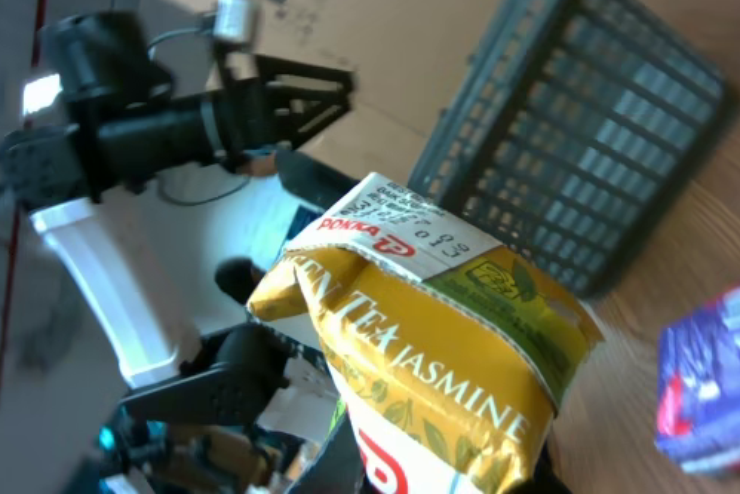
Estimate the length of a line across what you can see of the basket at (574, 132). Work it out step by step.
Real size ≈ 35.4 cm
Edges: (471, 57), (678, 188)
Size in the image = √((678 − 471)² + (188 − 57)²) = 245 px
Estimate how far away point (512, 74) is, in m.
0.489
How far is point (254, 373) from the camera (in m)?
0.446
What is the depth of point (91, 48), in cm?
36.5
